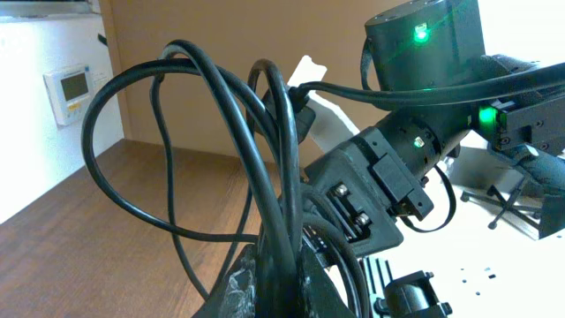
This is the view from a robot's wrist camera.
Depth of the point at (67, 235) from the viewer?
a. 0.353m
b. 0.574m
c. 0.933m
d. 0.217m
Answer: b. 0.574m
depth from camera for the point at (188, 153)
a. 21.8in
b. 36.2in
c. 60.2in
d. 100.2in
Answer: b. 36.2in
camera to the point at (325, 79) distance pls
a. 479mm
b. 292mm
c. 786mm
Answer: c. 786mm
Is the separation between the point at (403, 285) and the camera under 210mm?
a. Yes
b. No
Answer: b. No
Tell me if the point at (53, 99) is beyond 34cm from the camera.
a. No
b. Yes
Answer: b. Yes
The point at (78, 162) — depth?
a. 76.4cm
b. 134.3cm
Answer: a. 76.4cm
